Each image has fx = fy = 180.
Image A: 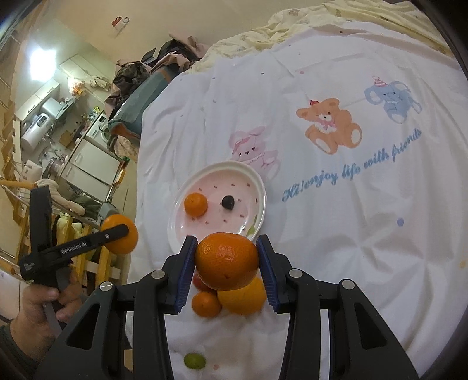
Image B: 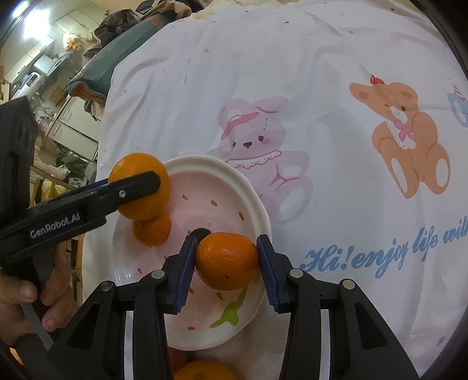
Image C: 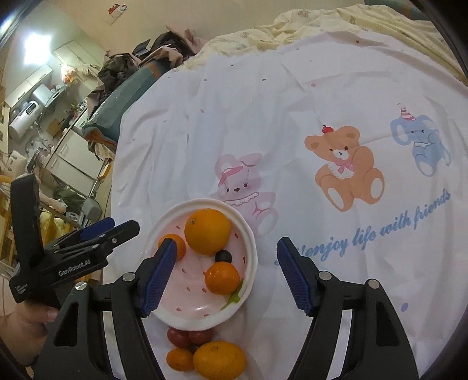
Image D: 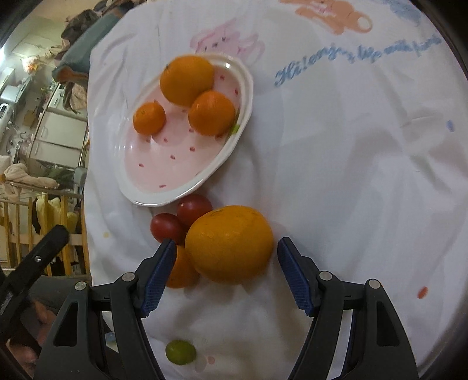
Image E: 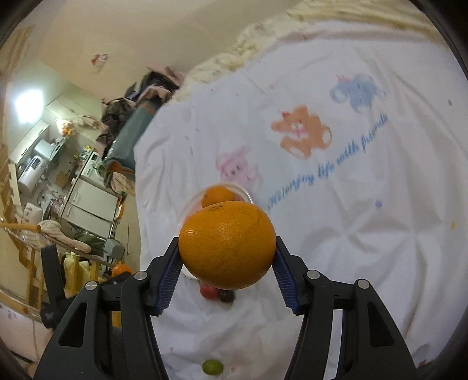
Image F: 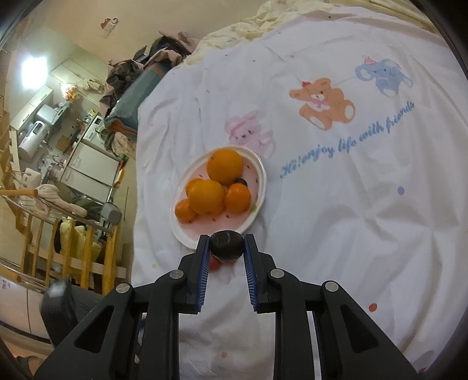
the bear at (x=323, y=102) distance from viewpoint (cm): 25.4
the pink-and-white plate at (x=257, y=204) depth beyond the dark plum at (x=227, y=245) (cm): 13.7
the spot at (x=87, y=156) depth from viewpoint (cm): 198.5
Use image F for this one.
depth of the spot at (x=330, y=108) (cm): 24.4
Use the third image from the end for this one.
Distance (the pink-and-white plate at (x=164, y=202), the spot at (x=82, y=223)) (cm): 154.3
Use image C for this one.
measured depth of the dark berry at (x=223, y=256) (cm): 23.2
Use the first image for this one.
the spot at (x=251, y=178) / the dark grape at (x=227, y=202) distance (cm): 5.6
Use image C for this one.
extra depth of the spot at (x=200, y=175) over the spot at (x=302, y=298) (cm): 25.5
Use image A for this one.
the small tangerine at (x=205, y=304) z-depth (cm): 21.9
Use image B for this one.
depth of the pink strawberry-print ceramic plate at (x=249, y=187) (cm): 14.7
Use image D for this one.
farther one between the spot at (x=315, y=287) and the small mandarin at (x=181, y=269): small mandarin at (x=181, y=269)
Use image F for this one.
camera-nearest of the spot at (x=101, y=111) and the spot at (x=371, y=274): spot at (x=371, y=274)
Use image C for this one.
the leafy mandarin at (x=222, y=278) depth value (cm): 19.7
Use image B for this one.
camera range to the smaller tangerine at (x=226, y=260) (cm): 9.9
